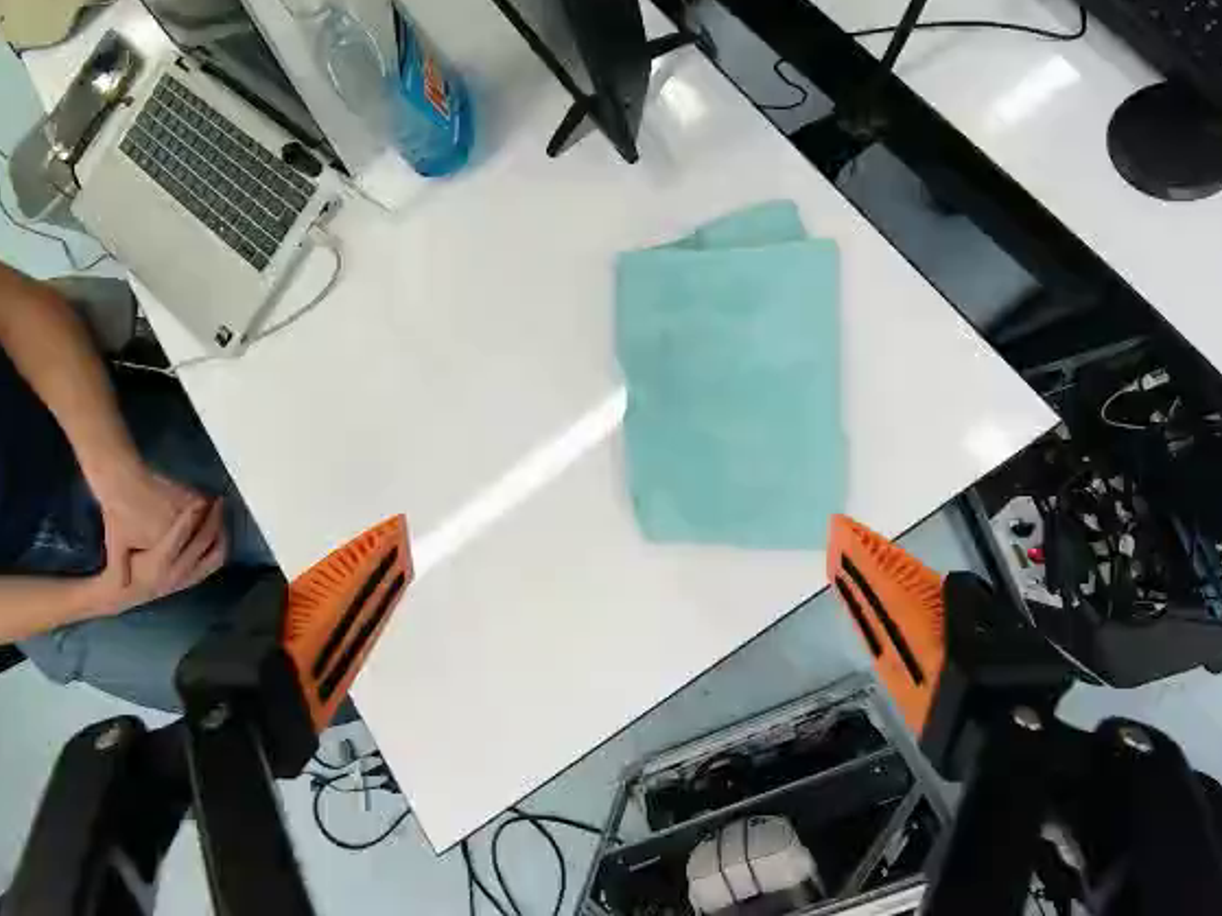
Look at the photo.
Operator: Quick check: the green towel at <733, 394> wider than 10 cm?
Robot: yes
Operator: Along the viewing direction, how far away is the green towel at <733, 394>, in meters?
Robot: 0.403 m
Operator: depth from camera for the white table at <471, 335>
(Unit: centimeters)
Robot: 48.2 cm
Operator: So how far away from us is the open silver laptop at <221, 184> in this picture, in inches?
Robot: 21.6 in
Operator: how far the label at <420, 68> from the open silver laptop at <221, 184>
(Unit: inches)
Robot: 11.6 in
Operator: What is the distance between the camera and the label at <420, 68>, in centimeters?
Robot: 41.7 cm
